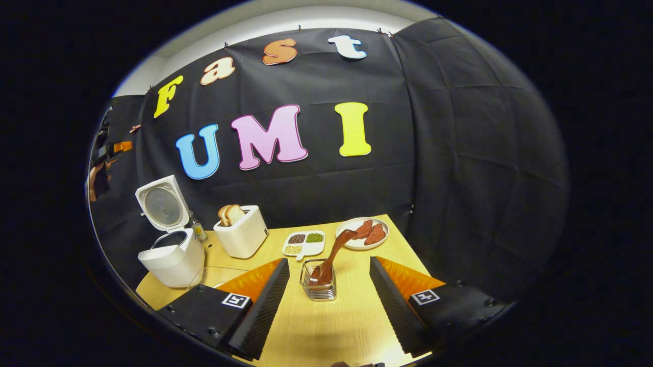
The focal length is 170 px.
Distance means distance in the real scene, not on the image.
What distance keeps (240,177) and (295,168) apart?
0.298 meters

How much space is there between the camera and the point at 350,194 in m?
0.822

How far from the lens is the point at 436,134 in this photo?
2.011ft

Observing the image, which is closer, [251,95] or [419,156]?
[251,95]

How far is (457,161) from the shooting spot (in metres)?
0.536

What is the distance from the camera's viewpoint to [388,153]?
77.4cm

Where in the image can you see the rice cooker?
[171, 250]

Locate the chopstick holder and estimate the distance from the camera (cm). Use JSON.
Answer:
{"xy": [317, 281], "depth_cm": 31.0}

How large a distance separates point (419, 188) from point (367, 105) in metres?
0.568

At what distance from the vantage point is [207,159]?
71.6 centimetres

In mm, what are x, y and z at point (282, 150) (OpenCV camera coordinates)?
(-209, -198, 739)

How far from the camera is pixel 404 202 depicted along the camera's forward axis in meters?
0.860

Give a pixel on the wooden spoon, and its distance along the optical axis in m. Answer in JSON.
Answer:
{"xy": [334, 255], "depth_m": 0.349}

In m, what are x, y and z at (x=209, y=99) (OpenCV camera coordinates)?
(-0.661, -0.563, 0.617)

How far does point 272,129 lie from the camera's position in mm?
706

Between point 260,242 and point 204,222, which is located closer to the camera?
point 260,242

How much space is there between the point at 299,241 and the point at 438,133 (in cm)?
81.5

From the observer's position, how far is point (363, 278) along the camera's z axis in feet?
1.224

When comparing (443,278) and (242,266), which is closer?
(242,266)

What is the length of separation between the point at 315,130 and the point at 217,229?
2.062 ft
